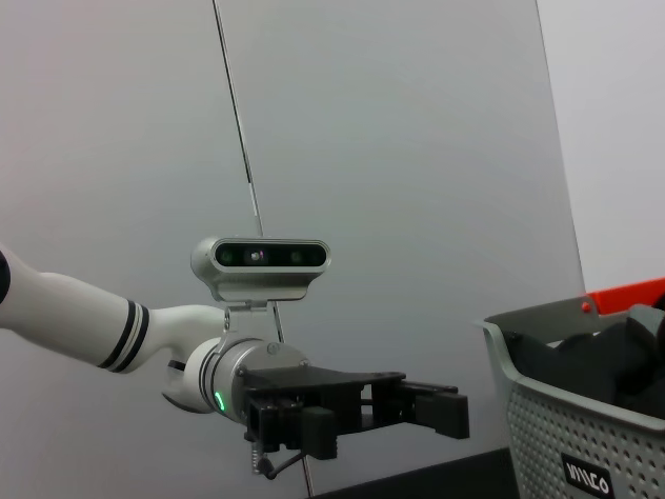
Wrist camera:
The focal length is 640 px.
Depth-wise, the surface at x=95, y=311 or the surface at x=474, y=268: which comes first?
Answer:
the surface at x=95, y=311
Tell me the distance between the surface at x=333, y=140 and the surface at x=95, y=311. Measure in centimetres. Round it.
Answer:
40 cm
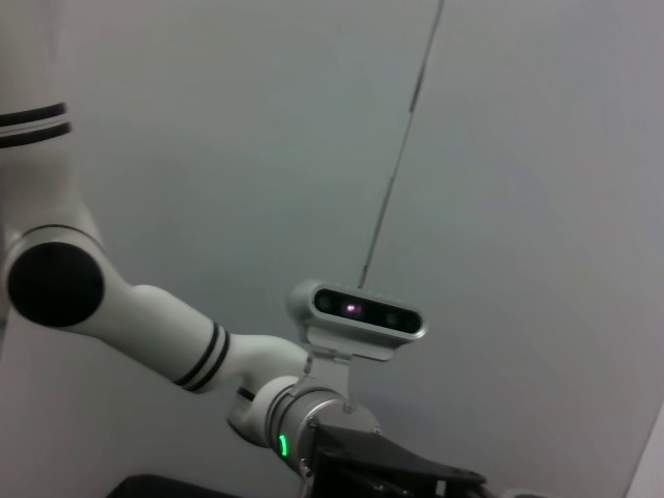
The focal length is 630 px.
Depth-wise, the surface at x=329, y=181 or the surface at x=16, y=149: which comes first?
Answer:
the surface at x=16, y=149
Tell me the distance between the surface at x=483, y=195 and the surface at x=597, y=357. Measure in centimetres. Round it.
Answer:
26 cm
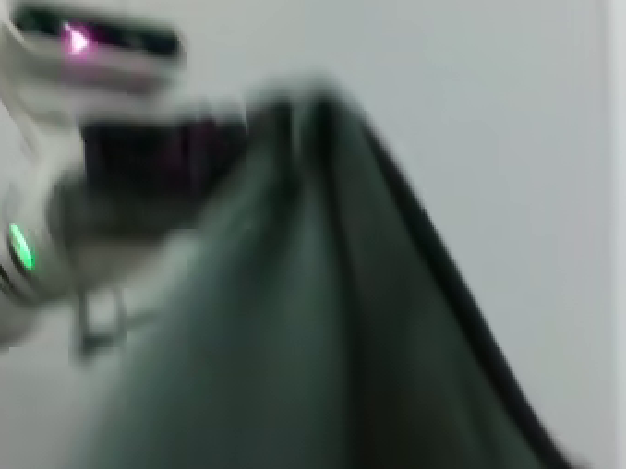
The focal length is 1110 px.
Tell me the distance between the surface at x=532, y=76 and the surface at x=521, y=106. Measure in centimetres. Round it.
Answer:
3 cm
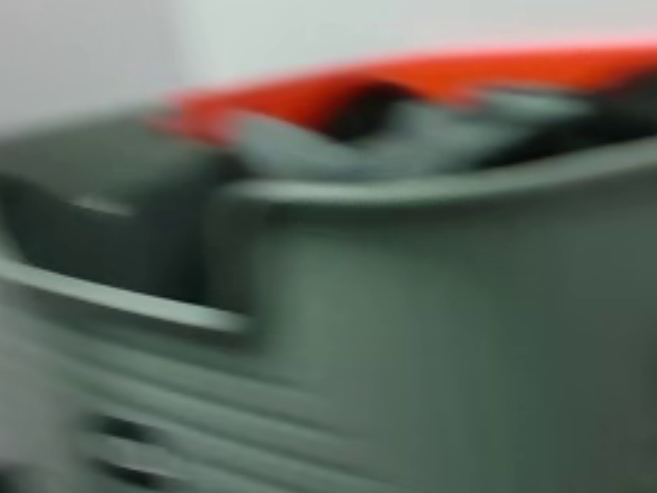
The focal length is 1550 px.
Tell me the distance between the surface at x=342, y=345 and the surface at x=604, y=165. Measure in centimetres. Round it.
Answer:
7 cm
